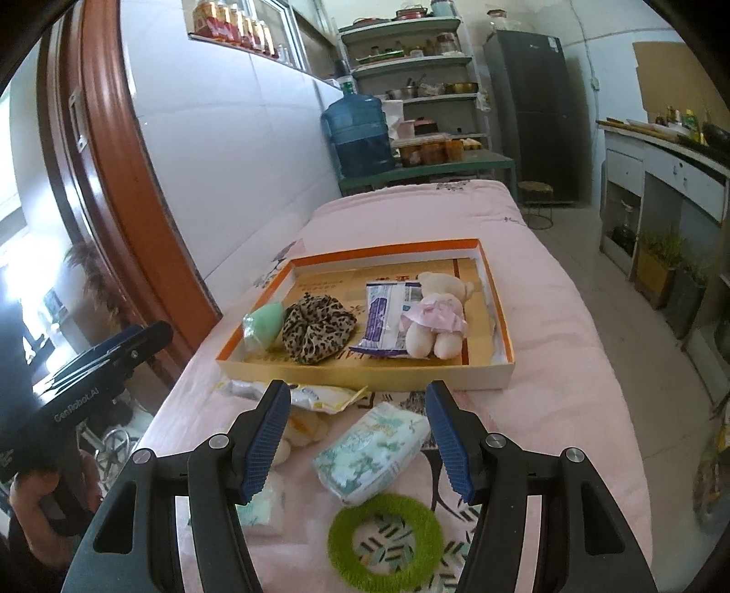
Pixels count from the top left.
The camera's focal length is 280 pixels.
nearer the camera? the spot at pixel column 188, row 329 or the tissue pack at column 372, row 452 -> The tissue pack at column 372, row 452
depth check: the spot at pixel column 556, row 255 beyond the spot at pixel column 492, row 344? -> Yep
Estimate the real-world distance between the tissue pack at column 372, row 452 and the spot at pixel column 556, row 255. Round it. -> 161 cm
